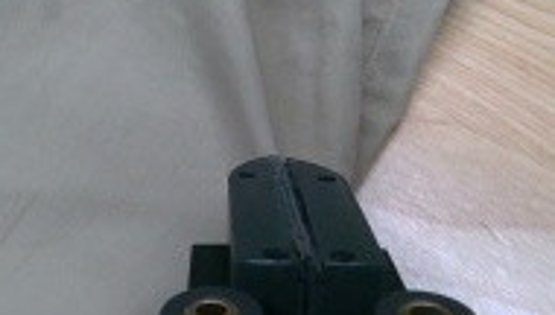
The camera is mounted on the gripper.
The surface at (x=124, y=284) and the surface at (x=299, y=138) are 4.5 centimeters apart.
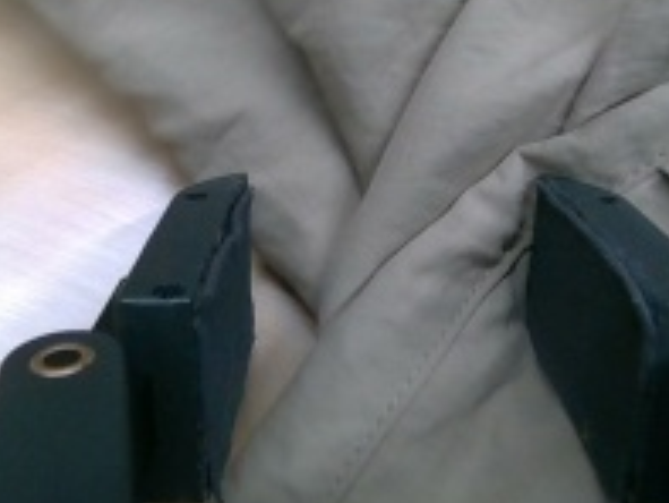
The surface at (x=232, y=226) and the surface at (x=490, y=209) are 3.5 centimeters apart.
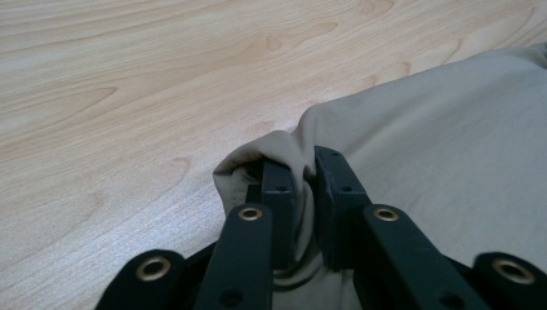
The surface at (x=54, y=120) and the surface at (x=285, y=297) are 14.4 centimeters apart.
